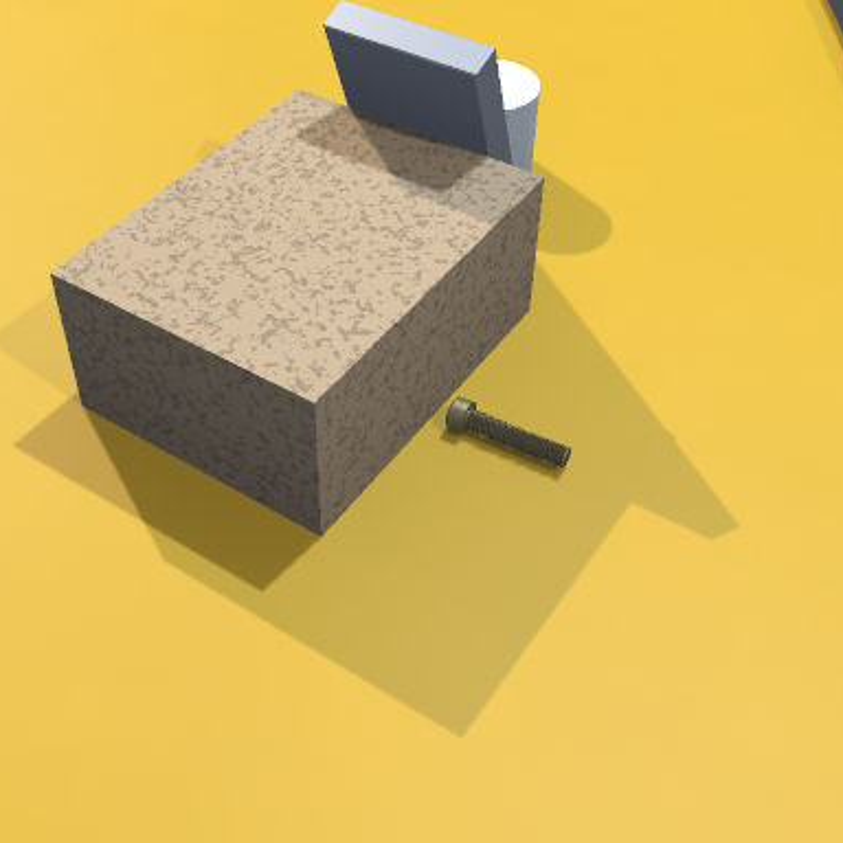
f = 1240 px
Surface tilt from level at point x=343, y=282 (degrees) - 0°
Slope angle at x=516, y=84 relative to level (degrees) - 0°
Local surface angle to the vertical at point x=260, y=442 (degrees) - 0°
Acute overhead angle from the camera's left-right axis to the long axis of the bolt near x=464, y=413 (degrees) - 29°
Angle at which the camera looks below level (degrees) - 46°
